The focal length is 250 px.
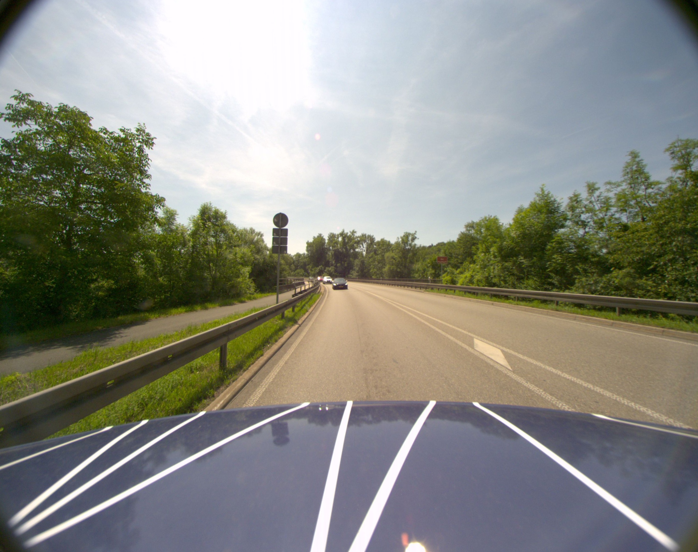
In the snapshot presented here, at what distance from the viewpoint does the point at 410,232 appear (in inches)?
2003

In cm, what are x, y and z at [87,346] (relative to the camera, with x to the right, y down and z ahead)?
(-644, 165, 601)

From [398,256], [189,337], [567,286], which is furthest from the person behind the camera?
[398,256]

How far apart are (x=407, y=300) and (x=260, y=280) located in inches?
1492

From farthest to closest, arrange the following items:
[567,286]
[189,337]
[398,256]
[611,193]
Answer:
[398,256]
[611,193]
[567,286]
[189,337]

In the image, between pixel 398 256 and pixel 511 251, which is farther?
pixel 398 256

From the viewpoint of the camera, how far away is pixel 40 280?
23.3ft

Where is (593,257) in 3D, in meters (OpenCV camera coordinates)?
(10.82, -0.94, 10.91)

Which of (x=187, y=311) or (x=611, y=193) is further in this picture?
(x=611, y=193)

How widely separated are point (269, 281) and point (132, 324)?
139 feet

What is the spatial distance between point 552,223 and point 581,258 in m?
2.61

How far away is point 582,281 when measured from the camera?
10.8 meters

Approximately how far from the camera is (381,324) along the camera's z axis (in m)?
8.49

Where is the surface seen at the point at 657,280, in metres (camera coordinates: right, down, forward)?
(10.26, 0.07, 8.18)

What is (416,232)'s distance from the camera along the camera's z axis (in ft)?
158

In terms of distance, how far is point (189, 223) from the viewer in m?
14.1

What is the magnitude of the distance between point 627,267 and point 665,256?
97 centimetres

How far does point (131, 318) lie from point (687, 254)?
760 inches

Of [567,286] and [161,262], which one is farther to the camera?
[567,286]

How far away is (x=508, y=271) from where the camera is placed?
14824 mm

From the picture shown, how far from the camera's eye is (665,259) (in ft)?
27.8

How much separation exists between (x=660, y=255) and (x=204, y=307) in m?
18.2

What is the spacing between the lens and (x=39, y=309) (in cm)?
732
